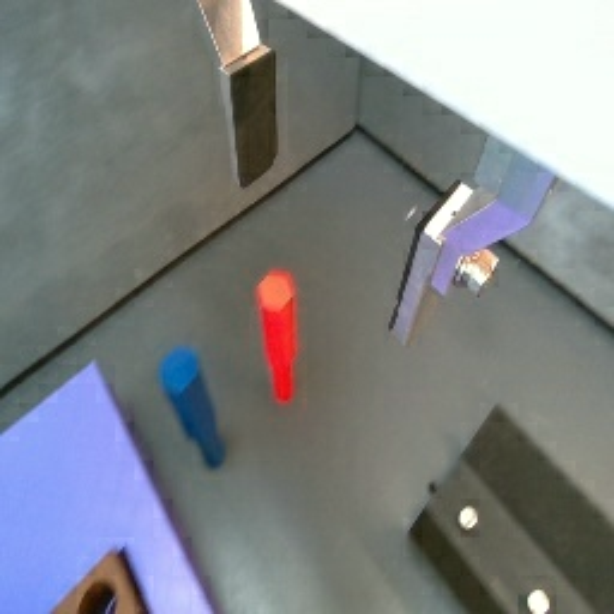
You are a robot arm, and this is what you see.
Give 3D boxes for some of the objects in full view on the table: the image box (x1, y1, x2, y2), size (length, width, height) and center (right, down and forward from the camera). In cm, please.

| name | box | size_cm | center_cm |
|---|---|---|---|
| blue peg | [158, 348, 225, 468] | [2.1, 1.9, 10.0] | [-6.9, 5.7, 24.3] |

